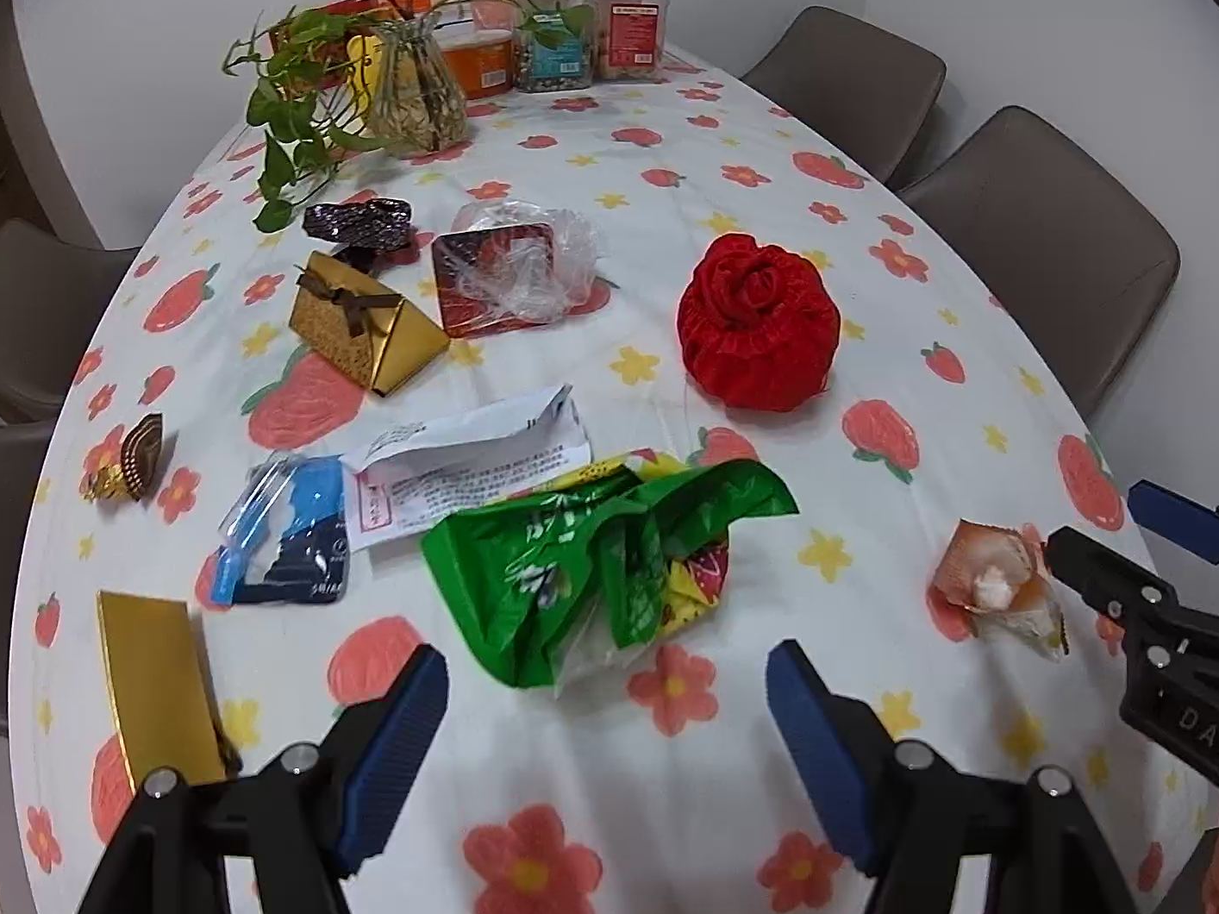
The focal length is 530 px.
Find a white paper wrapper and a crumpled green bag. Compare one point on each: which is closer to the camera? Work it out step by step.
White paper wrapper: at (465, 473), depth ~ 21.7 cm
Crumpled green bag: at (603, 551), depth ~ 13.4 cm
Compare the depths: 13.4 < 21.7
Answer: crumpled green bag
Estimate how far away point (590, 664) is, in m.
0.155
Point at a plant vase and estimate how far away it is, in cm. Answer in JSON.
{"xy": [413, 96], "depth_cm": 34.2}
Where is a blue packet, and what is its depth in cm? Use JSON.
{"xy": [291, 535], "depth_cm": 21.4}
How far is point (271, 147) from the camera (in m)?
0.282
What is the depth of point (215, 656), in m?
0.188
